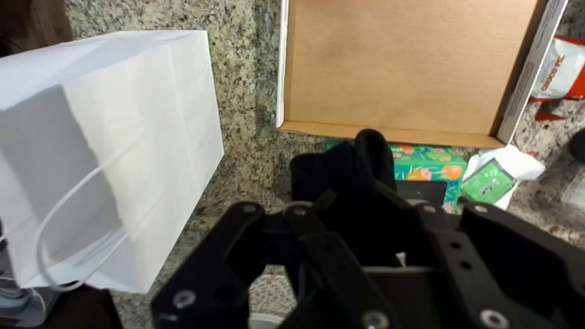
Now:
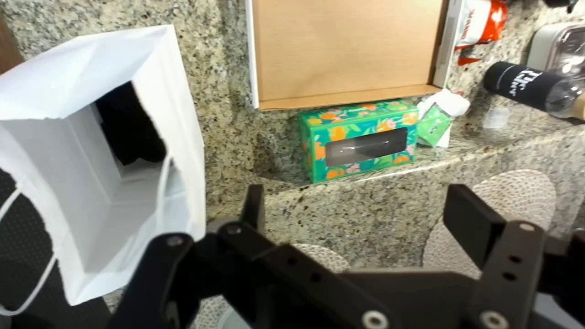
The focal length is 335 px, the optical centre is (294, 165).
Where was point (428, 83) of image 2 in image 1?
[490, 134]
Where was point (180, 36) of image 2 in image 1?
[213, 43]
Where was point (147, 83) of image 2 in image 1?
[109, 91]
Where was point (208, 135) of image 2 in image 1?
[229, 145]
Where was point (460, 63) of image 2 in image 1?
[537, 118]
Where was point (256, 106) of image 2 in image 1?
[278, 124]
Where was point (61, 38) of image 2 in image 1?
[106, 31]
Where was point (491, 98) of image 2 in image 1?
[579, 166]
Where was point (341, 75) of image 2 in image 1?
[381, 108]
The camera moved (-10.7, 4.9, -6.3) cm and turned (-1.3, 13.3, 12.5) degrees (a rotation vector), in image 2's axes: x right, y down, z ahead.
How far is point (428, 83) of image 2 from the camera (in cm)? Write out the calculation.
Same point in image 1: (490, 134)
Lens distortion: small
With the camera's turn undone = (490, 134) rotated by (1.3, -13.3, -12.5) degrees = (387, 100)
Parallax in x = 387 - 428 = -41 px
Pixels from centre = 387 - 294 = 93 px
Depth = (focal length · move right - pixels from centre · move ahead) / parallax = (335 · (-10.7) - 93 · (-6.3)) / (-41) = (-3584.5 - (-585.9)) / (-41) = -2998.6 / (-41) = 73.1 cm
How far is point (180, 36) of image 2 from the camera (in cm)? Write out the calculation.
Same point in image 1: (213, 43)
Lens distortion: small
With the camera's turn undone = (213, 43) rotated by (1.3, -13.3, -12.5) degrees = (94, 53)
Parallax in x = 94 - 180 = -86 px
Pixels from centre = 94 - 294 = -200 px
Depth = (focal length · move right - pixels from centre · move ahead) / parallax = (335 · (-10.7) - (-200) · (-6.3)) / (-86) = (-3584.5 - 1260) / (-86) = -4844.5 / (-86) = 56.3 cm
